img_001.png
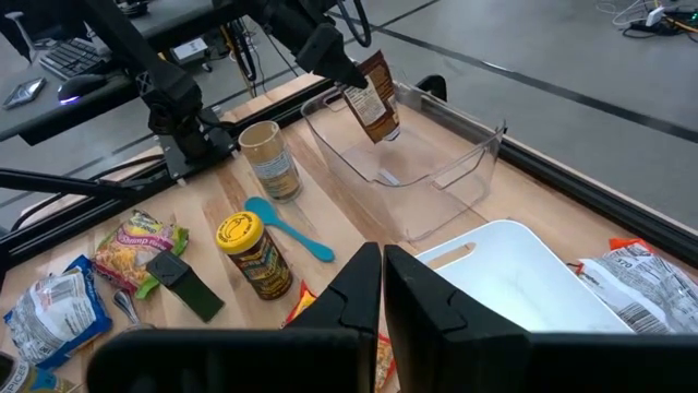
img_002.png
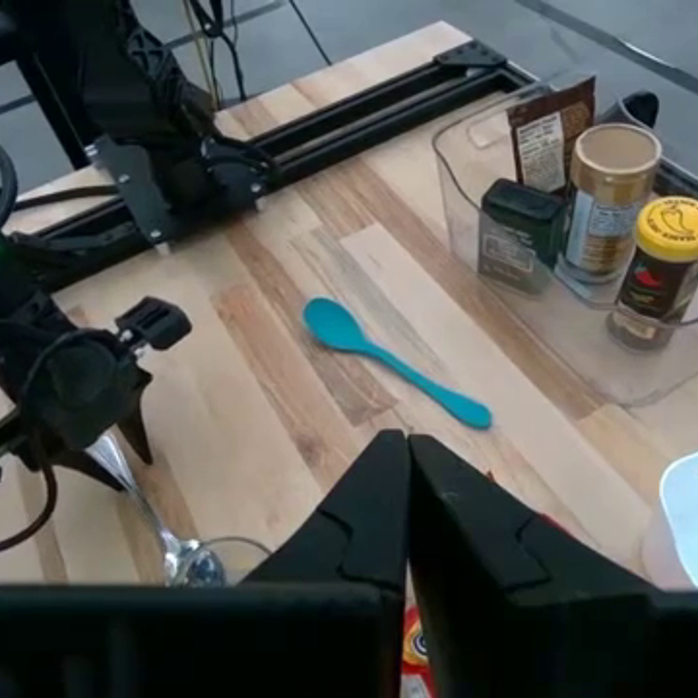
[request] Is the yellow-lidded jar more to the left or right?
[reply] Right.
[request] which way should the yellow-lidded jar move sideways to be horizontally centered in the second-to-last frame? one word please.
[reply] Right.
